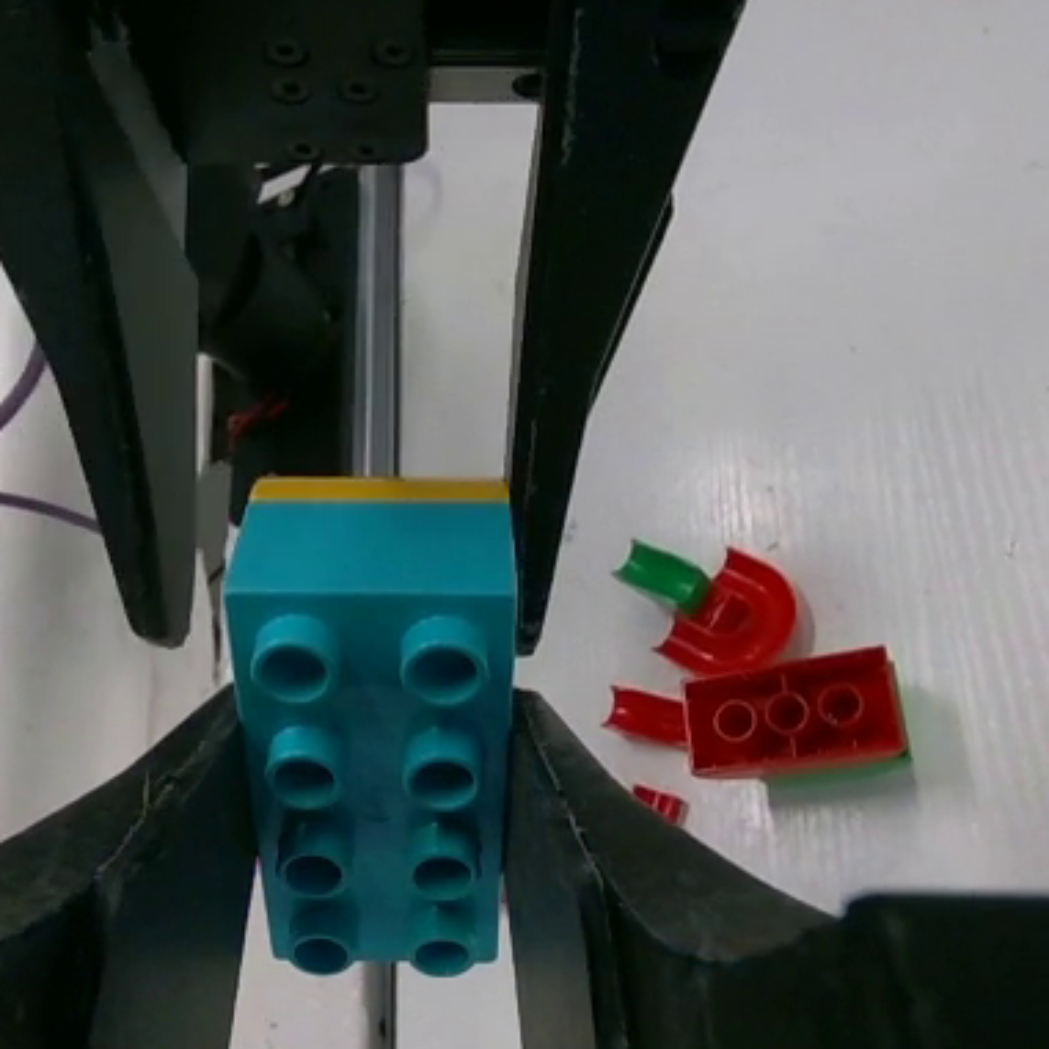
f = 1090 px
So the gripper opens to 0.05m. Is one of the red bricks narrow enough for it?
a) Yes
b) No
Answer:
a
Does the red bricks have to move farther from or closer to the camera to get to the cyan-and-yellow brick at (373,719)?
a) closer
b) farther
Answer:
a
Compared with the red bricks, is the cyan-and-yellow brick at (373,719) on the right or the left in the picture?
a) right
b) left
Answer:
b
